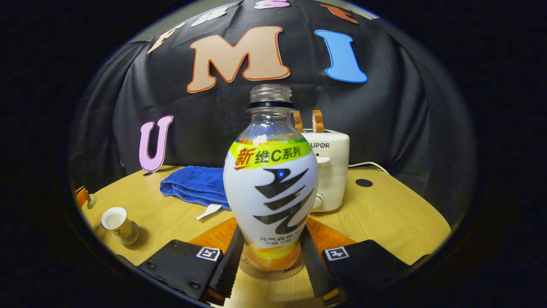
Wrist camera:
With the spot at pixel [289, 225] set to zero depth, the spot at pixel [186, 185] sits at 22.4 cm.
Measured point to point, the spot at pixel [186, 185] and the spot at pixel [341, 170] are 35.6 cm apart.
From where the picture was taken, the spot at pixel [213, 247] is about 7.3 cm away.
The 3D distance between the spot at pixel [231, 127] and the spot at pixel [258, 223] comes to 44.1 cm.
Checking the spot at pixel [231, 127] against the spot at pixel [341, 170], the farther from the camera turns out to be the spot at pixel [231, 127].
